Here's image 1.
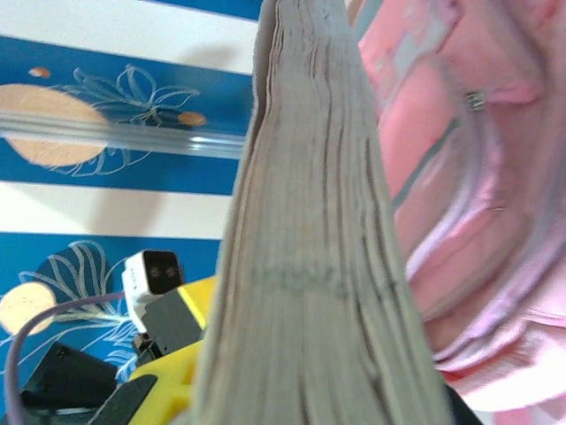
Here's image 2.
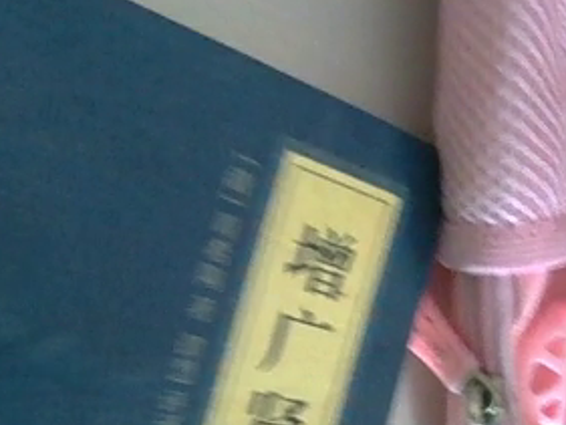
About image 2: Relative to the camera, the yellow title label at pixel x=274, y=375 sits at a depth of 0.16 meters.
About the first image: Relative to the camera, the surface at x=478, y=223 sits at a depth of 0.22 meters.
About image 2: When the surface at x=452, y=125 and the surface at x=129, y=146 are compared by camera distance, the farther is the surface at x=452, y=125.
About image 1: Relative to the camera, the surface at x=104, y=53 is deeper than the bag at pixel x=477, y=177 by 0.35 meters.
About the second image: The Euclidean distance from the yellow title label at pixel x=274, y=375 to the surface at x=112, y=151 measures 0.06 meters.
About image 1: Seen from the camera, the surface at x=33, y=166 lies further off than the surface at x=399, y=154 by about 0.45 meters.
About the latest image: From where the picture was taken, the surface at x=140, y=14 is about 0.15 meters away.
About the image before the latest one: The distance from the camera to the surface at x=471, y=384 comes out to 0.23 meters.
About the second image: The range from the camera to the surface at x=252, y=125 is 0.16 meters.
